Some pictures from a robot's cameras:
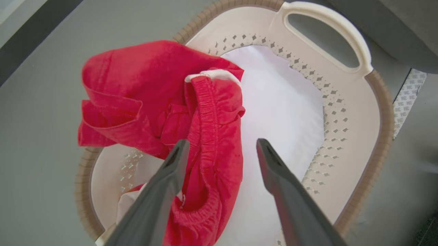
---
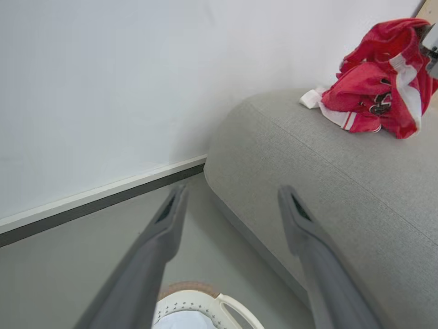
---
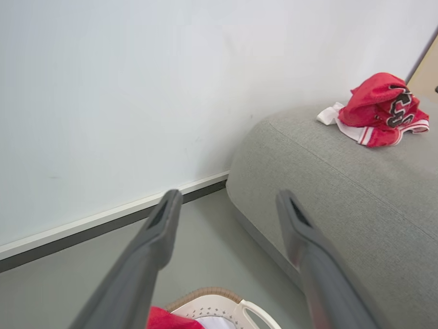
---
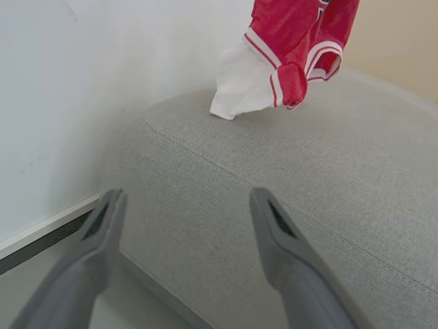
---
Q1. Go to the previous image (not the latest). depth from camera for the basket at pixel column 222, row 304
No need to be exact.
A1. ~38 centimetres

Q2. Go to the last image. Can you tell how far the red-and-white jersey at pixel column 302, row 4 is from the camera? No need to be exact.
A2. ~39 centimetres

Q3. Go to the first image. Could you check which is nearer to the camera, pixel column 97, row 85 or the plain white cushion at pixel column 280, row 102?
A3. pixel column 97, row 85

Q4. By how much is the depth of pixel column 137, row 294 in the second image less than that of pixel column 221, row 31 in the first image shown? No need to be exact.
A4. 14 centimetres

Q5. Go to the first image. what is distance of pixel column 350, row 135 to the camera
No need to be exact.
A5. ~20 centimetres

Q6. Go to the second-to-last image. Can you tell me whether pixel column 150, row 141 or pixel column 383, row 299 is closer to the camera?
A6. pixel column 383, row 299

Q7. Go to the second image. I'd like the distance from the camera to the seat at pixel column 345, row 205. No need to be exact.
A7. ~33 centimetres

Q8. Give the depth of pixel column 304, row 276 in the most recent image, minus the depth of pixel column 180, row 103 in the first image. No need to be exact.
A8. -12 centimetres

